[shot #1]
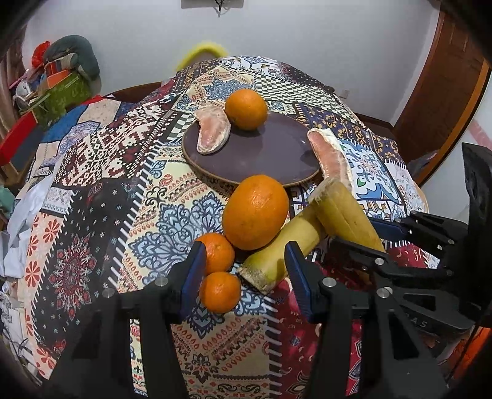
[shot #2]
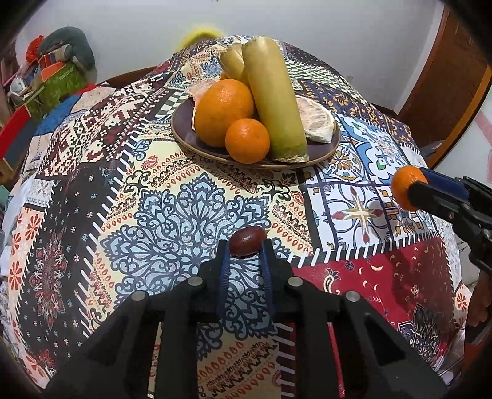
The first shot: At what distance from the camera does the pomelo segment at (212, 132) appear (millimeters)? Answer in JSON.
{"result_mm": 239}
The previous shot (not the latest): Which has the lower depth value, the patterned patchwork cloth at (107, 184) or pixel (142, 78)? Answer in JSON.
{"result": "patterned patchwork cloth at (107, 184)"}
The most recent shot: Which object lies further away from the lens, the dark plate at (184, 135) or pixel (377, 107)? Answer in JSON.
{"result": "pixel (377, 107)"}
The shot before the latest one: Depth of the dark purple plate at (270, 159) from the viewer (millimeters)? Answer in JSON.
{"result_mm": 242}
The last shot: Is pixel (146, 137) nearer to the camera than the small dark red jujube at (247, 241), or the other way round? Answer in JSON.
{"result": "small dark red jujube at (247, 241)"}
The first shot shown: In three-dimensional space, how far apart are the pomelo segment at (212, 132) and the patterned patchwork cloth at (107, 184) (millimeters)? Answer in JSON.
{"result_mm": 151}
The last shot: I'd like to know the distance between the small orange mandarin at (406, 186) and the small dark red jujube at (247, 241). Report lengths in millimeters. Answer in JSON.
{"result_mm": 122}
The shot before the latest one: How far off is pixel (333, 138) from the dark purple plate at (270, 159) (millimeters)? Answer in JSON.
{"result_mm": 93}
